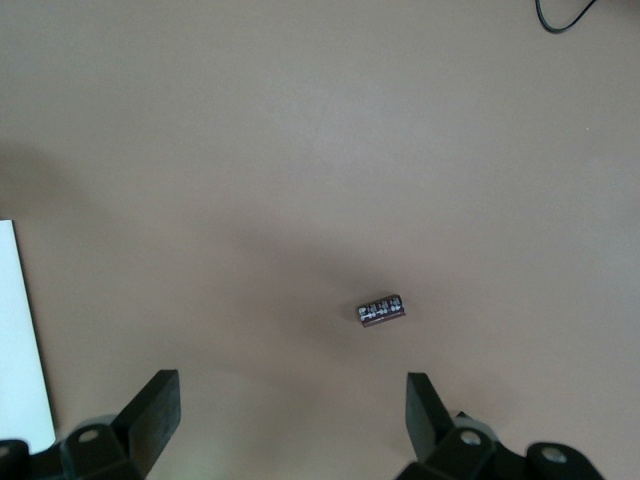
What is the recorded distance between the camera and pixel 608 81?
1.612 feet

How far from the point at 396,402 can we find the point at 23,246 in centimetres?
59.9

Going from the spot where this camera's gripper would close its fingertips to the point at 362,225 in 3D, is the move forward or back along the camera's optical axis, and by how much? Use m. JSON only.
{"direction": "forward", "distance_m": 0.372}

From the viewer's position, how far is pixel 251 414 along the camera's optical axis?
591 mm

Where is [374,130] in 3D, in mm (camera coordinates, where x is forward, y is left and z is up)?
(515, -69, 148)

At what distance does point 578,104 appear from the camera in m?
0.50

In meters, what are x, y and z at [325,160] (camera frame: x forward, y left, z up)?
(0.524, -0.004, 0.110)

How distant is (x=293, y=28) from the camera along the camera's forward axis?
498 millimetres

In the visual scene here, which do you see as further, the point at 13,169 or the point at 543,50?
the point at 13,169

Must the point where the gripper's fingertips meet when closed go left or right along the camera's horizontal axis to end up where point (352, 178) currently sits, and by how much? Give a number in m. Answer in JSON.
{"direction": "right", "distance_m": 0.051}

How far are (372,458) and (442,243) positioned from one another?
34.9 centimetres

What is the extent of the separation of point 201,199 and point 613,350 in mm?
624

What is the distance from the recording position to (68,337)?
1.922ft

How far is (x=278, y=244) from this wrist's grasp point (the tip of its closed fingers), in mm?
389

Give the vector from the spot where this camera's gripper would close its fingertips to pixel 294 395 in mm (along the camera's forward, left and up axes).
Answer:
(419, 31, -173)

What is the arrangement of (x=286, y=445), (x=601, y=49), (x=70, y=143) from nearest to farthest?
(x=601, y=49) → (x=70, y=143) → (x=286, y=445)

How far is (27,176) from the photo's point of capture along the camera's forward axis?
0.55 meters

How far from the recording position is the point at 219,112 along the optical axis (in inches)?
20.46

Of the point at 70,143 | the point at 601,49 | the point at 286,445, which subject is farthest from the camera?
the point at 286,445

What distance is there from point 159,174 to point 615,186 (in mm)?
620

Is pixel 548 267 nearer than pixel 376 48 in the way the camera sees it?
No

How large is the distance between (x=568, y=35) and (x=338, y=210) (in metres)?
0.36

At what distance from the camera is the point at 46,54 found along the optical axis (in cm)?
51.8

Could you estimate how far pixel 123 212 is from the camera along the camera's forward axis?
0.55 metres

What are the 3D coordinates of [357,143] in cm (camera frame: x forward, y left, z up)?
(51.8, -4.7, 13.1)

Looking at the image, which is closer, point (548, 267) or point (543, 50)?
point (543, 50)

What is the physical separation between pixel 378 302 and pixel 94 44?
1.704 ft
